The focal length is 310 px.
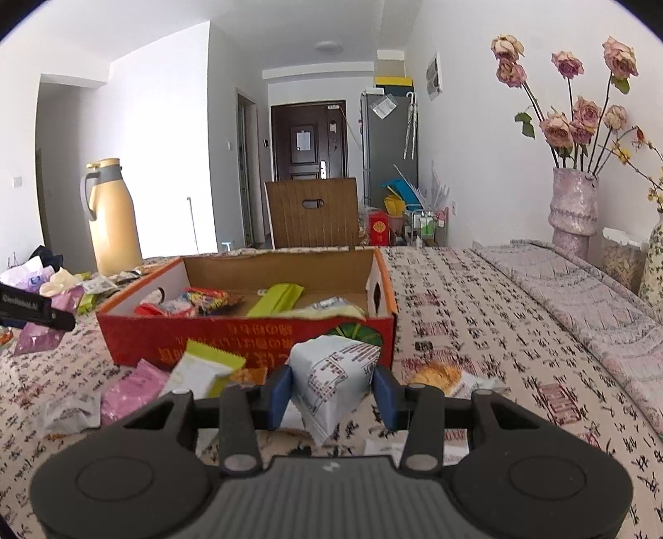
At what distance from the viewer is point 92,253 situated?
285.1 cm

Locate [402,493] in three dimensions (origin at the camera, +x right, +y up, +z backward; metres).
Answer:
(0.012, -0.035, -0.047)

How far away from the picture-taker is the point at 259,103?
3695 millimetres

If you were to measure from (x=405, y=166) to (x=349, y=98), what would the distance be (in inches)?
83.02

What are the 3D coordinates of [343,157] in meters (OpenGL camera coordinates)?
(0.172, 2.193, -4.405)

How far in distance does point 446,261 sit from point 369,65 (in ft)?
14.301

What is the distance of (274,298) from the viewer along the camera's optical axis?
0.407 meters

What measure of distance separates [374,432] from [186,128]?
3.058 metres

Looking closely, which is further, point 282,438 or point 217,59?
point 217,59

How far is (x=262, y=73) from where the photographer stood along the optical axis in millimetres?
3612

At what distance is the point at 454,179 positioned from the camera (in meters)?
1.753

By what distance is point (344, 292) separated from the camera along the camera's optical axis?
47.7 cm

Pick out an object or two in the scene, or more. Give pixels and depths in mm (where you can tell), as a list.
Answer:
- flower vase (574, 212): 503 mm
- box (249, 340): 263 mm
- white printed snack packet (334, 373): 122 mm
- cracker pack (439, 379)
- pink packet (42, 332)
- green-white packet (203, 371): 210 mm

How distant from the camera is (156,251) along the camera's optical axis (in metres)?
2.829

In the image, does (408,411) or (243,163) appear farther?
(243,163)

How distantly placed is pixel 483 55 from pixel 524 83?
0.926 m

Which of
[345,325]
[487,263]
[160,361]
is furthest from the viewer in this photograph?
[487,263]

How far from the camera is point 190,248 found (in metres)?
2.812
